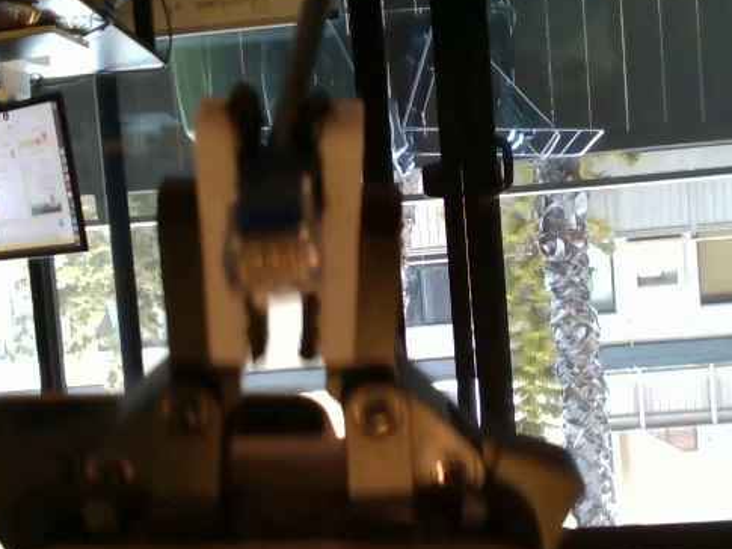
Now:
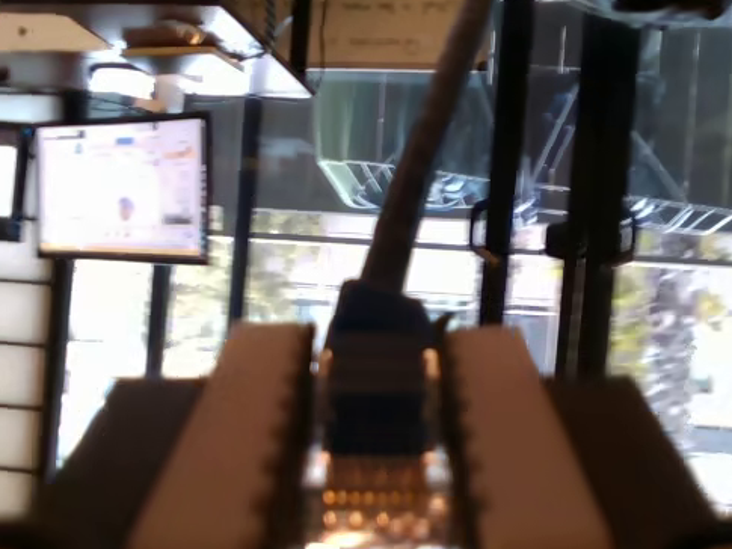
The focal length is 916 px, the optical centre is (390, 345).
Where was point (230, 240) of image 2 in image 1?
[107, 226]
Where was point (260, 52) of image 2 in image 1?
[102, 24]
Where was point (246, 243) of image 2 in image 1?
[128, 228]
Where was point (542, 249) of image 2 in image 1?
[422, 192]
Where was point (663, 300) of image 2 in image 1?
[552, 229]
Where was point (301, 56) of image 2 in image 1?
[147, 25]
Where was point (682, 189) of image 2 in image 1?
[549, 116]
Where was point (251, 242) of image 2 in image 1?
[133, 227]
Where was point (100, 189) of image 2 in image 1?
out of view
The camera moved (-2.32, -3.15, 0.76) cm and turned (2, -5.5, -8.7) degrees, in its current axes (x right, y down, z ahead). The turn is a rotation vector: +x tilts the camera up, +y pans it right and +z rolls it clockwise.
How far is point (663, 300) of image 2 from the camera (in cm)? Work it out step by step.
Match in image 1: (552, 229)
Lens distortion: small
Corrected for the turn = (552, 229) rotated by (-2, 5.5, 8.7) degrees = (657, 292)
Parallax in y = 292 - 300 = -8 px, too small to triangulate
Estimated depth ≈ 264.9 cm
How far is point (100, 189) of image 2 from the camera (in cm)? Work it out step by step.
Match in image 1: out of view, so can't triangulate
Estimated depth ≈ 202.1 cm
